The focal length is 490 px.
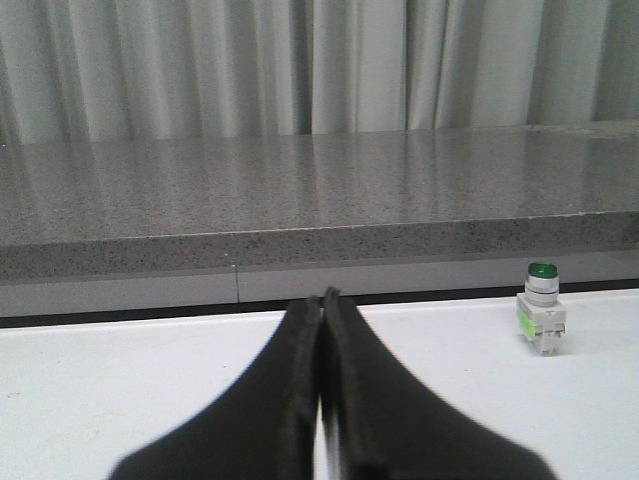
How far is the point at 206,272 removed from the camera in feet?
1.730

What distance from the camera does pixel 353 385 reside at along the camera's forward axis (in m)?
0.079

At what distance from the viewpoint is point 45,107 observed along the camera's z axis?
1.105 meters

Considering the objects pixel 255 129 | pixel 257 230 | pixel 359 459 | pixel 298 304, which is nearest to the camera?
pixel 359 459

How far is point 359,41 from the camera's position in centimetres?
108.0

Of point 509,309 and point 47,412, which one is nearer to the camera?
point 47,412

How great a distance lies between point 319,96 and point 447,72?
29.3 cm

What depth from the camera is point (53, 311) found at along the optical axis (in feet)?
1.752

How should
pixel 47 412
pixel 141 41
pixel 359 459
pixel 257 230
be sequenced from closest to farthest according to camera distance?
1. pixel 359 459
2. pixel 47 412
3. pixel 257 230
4. pixel 141 41

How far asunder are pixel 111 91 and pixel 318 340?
1.147 m

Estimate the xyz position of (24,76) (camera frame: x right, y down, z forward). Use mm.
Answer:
(-639, -305, 1065)

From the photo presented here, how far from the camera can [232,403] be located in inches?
2.90

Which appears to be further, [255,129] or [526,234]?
[255,129]

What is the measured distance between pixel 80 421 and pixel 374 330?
0.893 ft

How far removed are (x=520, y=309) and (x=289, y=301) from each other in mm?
240

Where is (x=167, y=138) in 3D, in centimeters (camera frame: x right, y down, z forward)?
(-35.3, -18.3, 113.3)

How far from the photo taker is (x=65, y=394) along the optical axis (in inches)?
16.57

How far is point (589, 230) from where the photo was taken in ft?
1.737

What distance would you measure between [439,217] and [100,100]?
34.61 inches

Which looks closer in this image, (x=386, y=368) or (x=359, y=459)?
(x=359, y=459)

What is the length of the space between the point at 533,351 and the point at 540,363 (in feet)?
0.063

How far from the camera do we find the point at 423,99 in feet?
3.681

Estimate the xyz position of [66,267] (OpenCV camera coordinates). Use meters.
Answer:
(-0.262, 0.051, 0.510)
